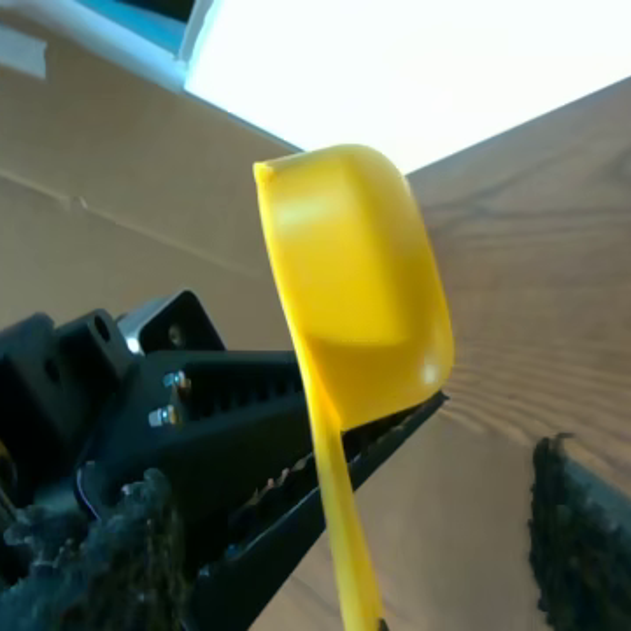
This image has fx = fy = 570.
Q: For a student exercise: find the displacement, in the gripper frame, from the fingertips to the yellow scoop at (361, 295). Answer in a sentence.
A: It's 0.5cm right, 3.0cm up and 2.6cm forward.
